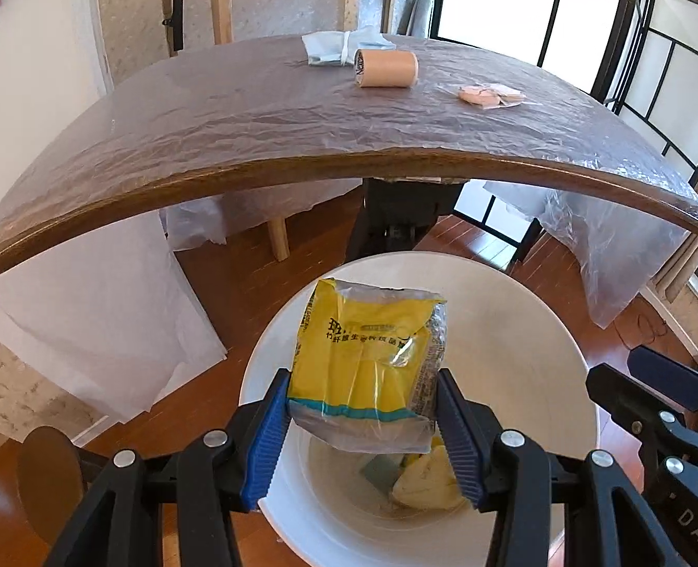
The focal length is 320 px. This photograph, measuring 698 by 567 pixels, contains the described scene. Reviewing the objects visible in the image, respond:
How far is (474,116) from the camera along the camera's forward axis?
0.167 m

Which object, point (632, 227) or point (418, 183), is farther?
point (632, 227)

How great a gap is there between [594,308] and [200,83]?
0.619 m

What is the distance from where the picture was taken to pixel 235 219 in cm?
69.3

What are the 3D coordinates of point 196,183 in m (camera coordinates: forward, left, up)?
(0.123, 0.066, 0.044)

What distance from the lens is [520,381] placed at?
0.268 m

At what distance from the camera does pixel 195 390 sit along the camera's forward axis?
1.056m

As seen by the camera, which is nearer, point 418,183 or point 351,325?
point 351,325

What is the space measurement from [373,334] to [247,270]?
1393 mm

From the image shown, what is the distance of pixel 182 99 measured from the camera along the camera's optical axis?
190mm

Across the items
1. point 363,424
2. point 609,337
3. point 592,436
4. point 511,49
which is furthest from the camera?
point 609,337

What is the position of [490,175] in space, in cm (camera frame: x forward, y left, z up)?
(14.4, -7.0, 5.6)

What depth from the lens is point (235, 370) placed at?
44.07 inches

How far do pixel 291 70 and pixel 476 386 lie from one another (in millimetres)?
354

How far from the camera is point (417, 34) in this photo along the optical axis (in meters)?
2.402

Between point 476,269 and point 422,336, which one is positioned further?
point 476,269

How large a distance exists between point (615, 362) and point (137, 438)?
2.110 meters

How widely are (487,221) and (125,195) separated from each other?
1.607 metres

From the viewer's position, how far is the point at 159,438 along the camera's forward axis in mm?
917

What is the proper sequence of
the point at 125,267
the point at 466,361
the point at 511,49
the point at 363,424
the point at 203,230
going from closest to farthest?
the point at 363,424, the point at 466,361, the point at 125,267, the point at 203,230, the point at 511,49

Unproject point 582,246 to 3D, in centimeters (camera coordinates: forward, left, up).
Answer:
(47.2, -42.7, 7.4)

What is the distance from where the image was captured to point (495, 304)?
269 millimetres

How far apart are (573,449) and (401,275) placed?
0.702 feet
